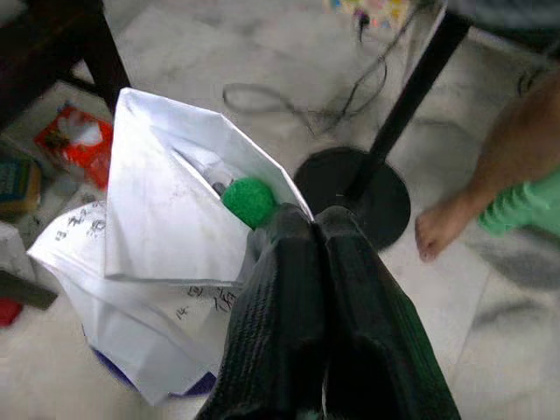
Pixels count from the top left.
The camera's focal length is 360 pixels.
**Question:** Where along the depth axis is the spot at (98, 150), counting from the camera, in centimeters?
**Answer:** Around 75.7 cm.

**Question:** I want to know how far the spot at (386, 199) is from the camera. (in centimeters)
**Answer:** Around 85.3 cm.

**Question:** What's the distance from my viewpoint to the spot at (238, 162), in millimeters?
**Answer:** Around 116 mm.

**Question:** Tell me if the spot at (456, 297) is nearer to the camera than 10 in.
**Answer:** No.

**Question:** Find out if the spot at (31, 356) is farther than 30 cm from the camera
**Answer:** Yes.

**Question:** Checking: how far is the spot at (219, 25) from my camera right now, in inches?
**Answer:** Around 41.9 in.

